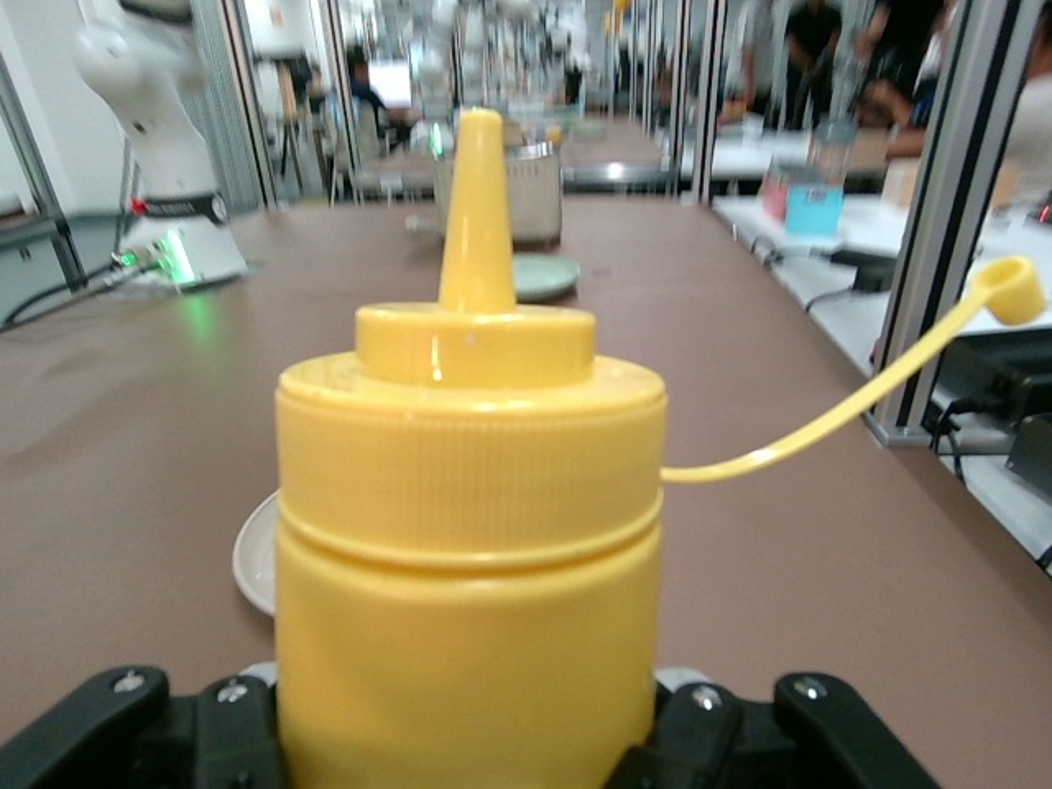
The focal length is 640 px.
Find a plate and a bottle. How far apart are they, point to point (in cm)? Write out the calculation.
Plate: pixel (253, 546), depth ≈ 45.1 cm
Bottle: pixel (466, 623), depth ≈ 7.8 cm
Gap in the image plane ≈ 20.5 cm
Depth gap = 45.1 - 7.8 = 37.3 cm
Total distance = sqrt(gap in the image plane^2 + depth gap^2) = sqrt(20.5^2 + 37.3^2) = 42.6 cm
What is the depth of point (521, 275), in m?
1.015
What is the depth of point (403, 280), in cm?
108.8
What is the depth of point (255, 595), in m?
0.403
